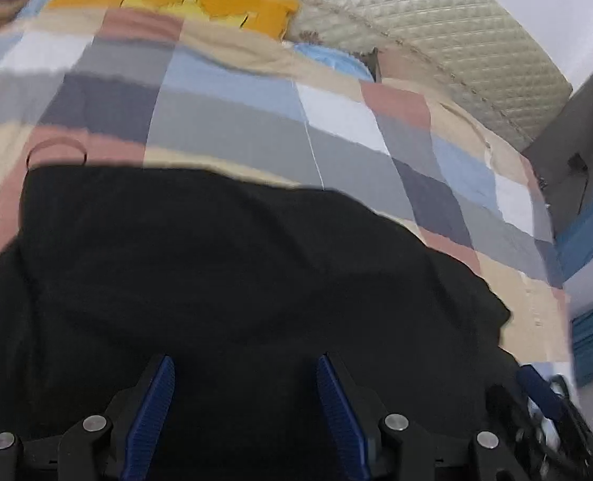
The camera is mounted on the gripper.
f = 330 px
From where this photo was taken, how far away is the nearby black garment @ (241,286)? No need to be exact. About 15 centimeters from the camera.
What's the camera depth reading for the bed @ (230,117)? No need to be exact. The bed @ (230,117) sits about 49 centimeters away.
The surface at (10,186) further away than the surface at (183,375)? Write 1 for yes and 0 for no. 1
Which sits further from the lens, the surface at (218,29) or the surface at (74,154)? the surface at (218,29)
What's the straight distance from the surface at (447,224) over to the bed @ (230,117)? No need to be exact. It's about 44 centimeters.
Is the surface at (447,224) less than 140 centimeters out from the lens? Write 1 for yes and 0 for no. 1
